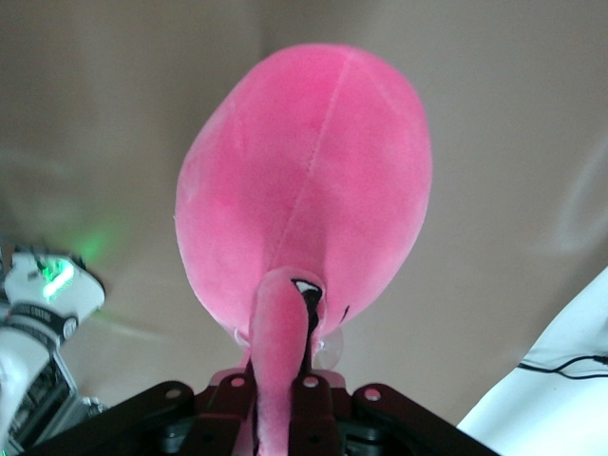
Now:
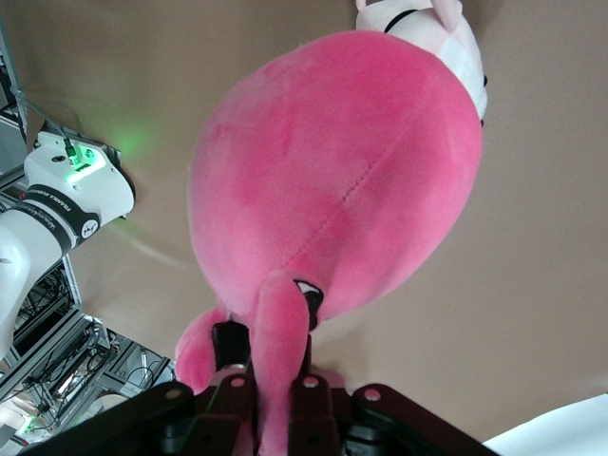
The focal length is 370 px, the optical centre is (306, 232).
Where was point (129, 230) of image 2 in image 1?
[106, 318]
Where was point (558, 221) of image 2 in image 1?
[425, 247]
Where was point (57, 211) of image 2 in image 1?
[39, 320]
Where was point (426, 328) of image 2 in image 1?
[368, 345]
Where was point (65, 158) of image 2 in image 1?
[38, 273]
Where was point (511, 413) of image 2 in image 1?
[463, 400]
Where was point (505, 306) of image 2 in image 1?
[418, 315]
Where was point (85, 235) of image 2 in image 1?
[66, 333]
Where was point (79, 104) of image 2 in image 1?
[43, 227]
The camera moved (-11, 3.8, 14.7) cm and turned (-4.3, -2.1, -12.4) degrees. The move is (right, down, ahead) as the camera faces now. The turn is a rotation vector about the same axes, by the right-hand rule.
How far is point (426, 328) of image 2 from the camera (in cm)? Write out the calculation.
Match in image 1: (368, 345)
Lens distortion: small
Corrected for the turn = (368, 345) rotated by (4.3, 2.1, 12.4) degrees = (358, 328)
Shift in x = 358 - 426 = -68 px
Pixels from centre = 358 - 306 = 52 px
Depth = (focal length * move right - pixels from centre * move ahead) / shift = (370 * (-11) - 52 * 14.7) / (-68) = (-4070 - 764.4) / (-68) = -4834.4 / (-68) = 71.1 cm
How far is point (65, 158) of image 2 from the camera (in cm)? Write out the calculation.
Match in image 1: (38, 273)
Lens distortion: small
Corrected for the turn = (38, 273) rotated by (4.3, 2.1, 12.4) degrees = (58, 189)
Shift in y = 189 - 158 = 31 px
Pixels from centre = 189 - 232 = -43 px
Depth = (focal length * move down - pixels from centre * move ahead) / shift = (370 * 3.8 - (-43) * 14.7) / 31 = (1406 - (-632.1)) / 31 = 2038.1 / 31 = 65.7 cm
